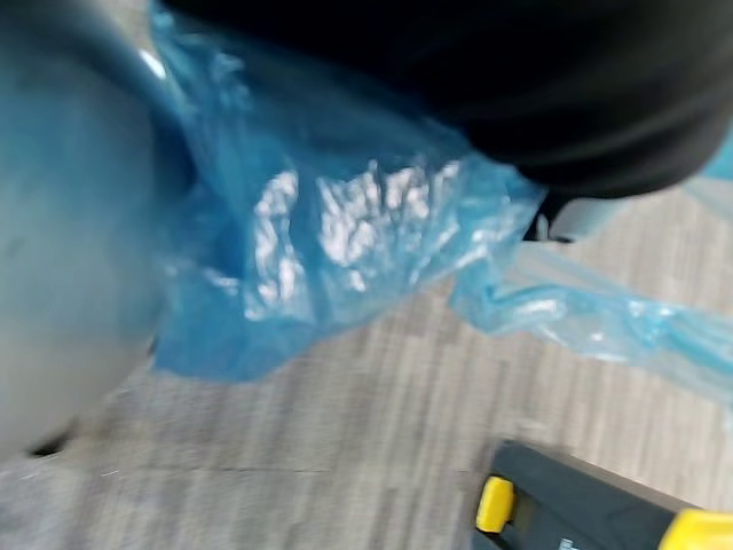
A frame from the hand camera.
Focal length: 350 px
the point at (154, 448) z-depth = 0.537 meters
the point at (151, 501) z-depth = 0.538 meters
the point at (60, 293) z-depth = 0.054 meters
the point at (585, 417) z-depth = 1.064 meters
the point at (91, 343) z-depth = 0.060 meters
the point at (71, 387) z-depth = 0.063 meters
